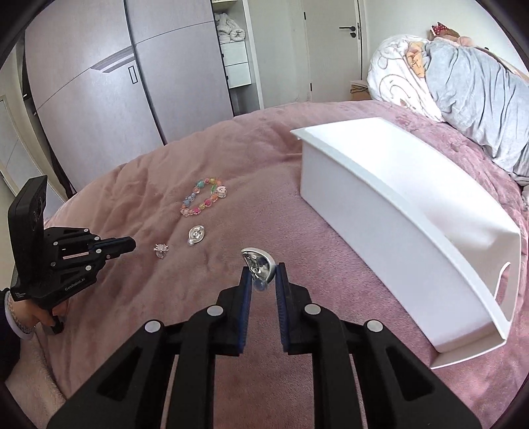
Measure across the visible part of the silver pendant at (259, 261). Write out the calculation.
Physical size ≈ 2.4 cm
Edge pixels: (255, 248), (267, 284)
Apparent size = √((267 − 255)² + (284 − 248)²) = 38 px
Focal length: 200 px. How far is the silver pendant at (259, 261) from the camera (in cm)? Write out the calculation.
Depth = focal length × physical size / apparent size = 200 × 2.4 / 38 = 12.6 cm
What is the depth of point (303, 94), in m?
2.118
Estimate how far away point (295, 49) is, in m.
1.673
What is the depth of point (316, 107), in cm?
44.9
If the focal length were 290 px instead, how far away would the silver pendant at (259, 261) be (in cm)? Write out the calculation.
Depth = focal length × physical size / apparent size = 290 × 2.4 / 38 = 18.3 cm
